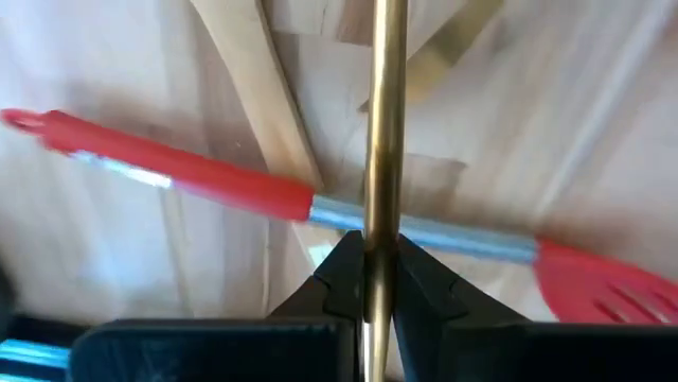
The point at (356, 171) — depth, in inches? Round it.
6 in
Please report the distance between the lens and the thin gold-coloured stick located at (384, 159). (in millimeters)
89 mm
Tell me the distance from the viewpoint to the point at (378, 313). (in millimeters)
93 mm
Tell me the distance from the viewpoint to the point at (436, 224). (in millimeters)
157 mm
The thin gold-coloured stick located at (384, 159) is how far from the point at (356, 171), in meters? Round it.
0.07 m
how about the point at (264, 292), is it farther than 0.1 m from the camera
yes
